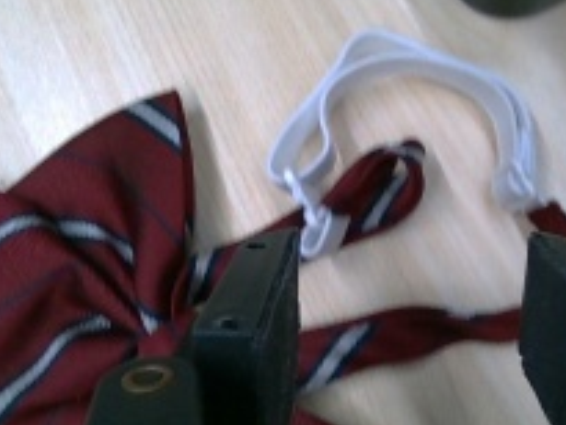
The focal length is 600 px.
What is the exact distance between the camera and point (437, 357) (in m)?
0.148

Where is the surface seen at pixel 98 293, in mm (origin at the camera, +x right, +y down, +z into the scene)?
(-44, 20, 151)

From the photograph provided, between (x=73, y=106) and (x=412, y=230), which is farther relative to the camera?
(x=73, y=106)

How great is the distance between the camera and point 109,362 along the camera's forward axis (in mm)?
151

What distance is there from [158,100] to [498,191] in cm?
9.1

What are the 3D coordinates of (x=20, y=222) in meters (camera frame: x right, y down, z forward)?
(-0.065, 0.003, 0.159)

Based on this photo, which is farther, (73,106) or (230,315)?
(73,106)

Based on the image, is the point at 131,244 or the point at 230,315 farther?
the point at 131,244

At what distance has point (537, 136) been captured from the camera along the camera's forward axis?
6.05 inches

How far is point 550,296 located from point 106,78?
0.136 m

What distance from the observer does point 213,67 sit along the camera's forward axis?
0.561 ft

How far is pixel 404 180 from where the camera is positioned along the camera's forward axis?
150mm

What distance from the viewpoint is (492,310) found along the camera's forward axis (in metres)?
0.148

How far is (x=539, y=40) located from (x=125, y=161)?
0.376 feet

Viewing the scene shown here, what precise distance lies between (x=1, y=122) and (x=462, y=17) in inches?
5.18

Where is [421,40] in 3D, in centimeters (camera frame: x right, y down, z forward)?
(3.8, -4.7, 16.3)

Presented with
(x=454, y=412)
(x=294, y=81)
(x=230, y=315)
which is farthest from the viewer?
(x=294, y=81)

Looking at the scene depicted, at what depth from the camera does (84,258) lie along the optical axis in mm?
155

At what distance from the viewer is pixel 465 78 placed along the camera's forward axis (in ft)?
0.499

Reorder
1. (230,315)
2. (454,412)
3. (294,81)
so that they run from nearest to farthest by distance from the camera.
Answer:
1. (230,315)
2. (454,412)
3. (294,81)

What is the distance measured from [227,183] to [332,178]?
0.028 meters

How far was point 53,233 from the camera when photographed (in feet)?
0.521

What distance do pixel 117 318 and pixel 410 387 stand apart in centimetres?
7.4
